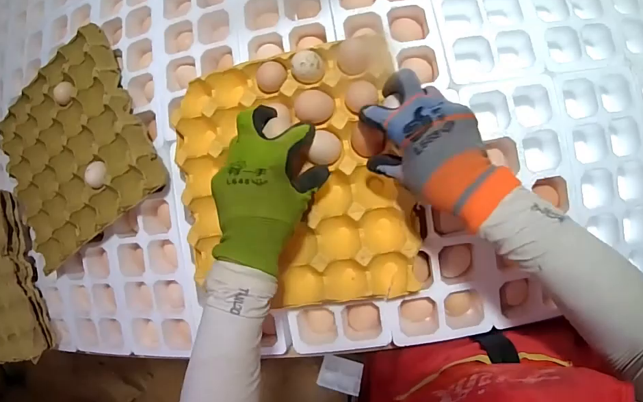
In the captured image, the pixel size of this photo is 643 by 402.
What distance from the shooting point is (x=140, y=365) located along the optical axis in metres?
1.474

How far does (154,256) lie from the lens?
0.568m

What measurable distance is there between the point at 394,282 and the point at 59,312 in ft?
1.837

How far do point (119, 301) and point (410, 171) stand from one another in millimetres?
467

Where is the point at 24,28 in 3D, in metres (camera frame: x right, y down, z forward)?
(-0.575, -0.331, 0.614)

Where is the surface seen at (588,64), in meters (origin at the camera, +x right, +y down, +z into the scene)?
(0.344, -0.169, 0.437)

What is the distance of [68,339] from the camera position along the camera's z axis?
1.979ft

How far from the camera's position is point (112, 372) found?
1.485m

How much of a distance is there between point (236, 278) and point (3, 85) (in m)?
0.670

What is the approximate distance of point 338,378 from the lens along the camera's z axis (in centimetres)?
131.5

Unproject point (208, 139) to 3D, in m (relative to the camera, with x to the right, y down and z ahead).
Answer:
(-0.140, -0.076, 0.502)

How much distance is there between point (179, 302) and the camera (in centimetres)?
57.1

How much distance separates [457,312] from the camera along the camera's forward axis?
51.6 centimetres

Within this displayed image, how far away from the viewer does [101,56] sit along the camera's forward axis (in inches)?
20.92

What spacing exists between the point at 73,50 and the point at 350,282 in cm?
52.8

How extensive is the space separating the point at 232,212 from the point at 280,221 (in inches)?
1.76

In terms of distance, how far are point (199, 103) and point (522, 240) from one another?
40.2 centimetres

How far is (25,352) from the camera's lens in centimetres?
54.8
